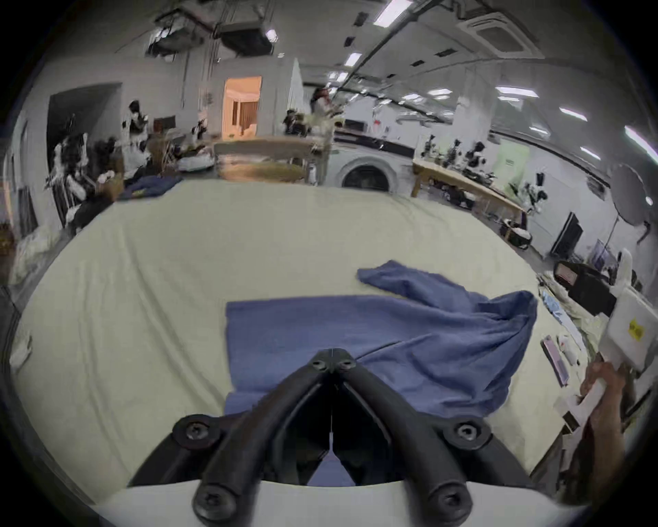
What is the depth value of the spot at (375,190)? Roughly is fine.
It's about 132cm away.

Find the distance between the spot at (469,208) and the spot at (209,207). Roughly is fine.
The distance is about 472cm.

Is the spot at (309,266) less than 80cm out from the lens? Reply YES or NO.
YES.

